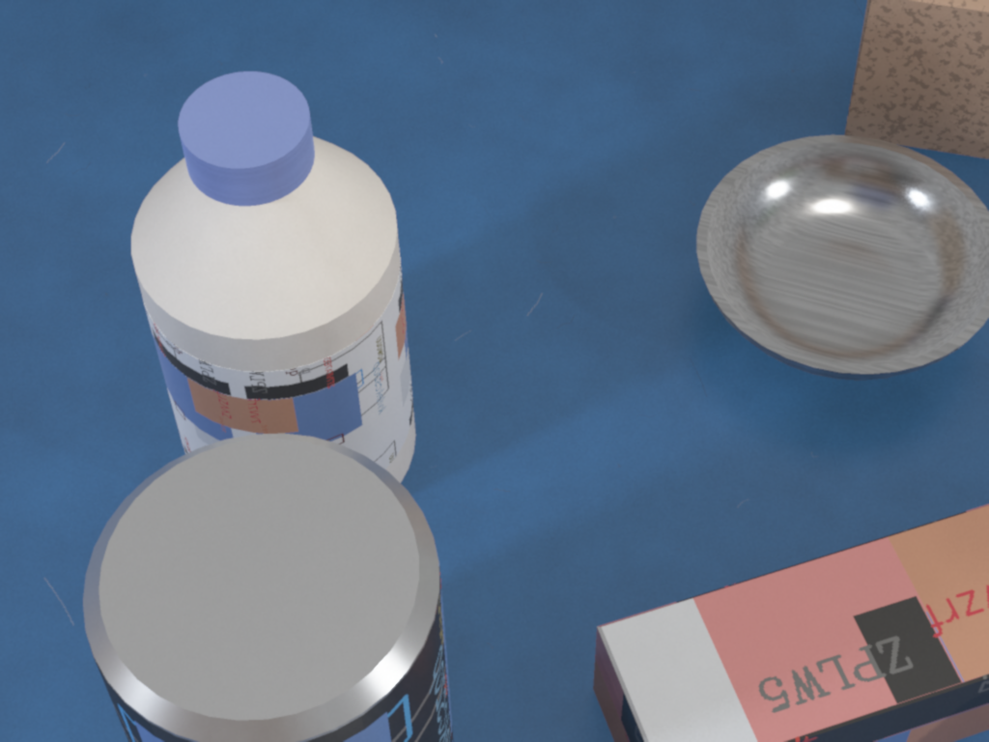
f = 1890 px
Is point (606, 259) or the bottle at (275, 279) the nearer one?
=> The bottle at (275, 279)
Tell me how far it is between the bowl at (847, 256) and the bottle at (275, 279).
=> 20.4 cm
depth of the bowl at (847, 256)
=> 57.1 cm
